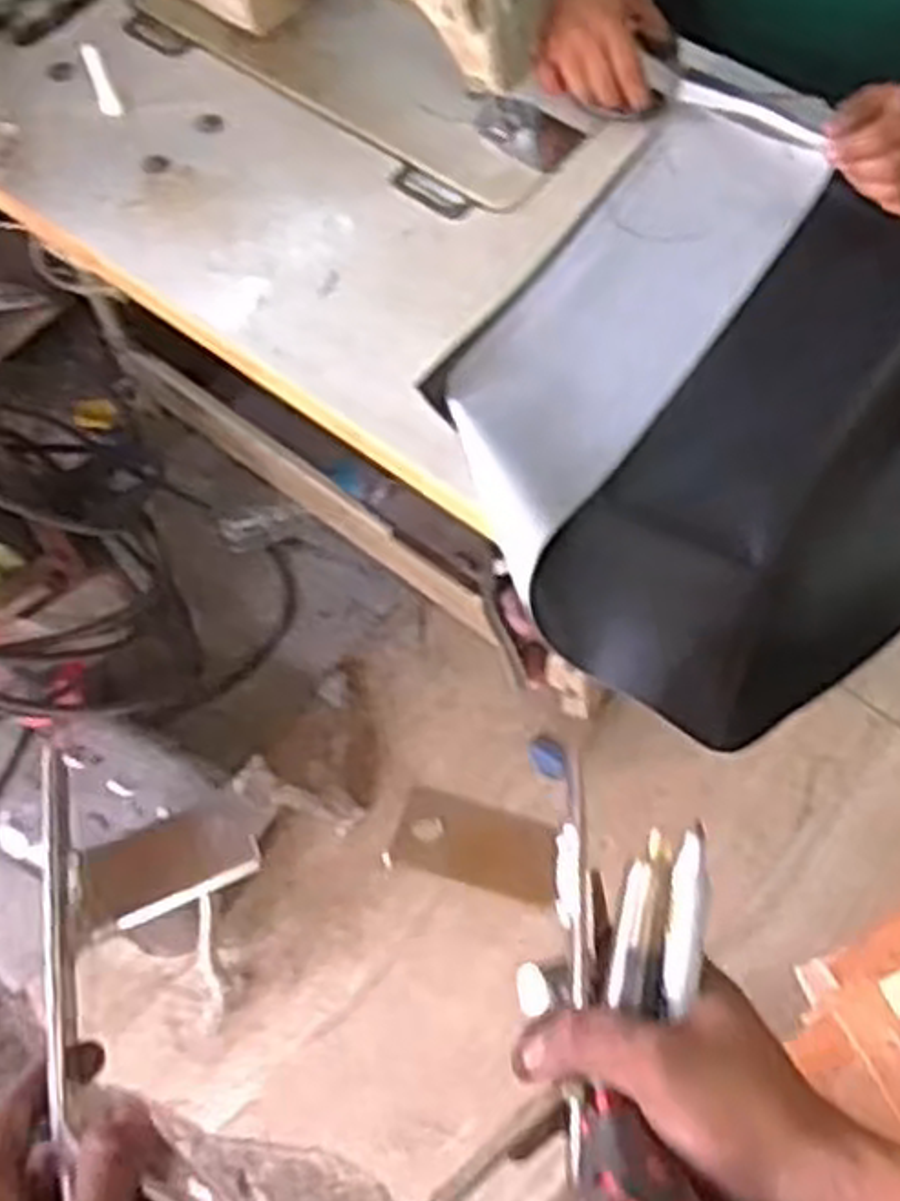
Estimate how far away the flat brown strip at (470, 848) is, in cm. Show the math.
Opposite edges: (396, 826), (553, 871)
Physical size ≈ 7.4 cm
Apparent size = √((553 − 396)² + (871 − 826)²) = 163 px
Focal length ≈ 1260 px
Depth = focal length × physical size ÷ apparent size = 1260 × 7.4 ÷ 163 = 57.2 cm
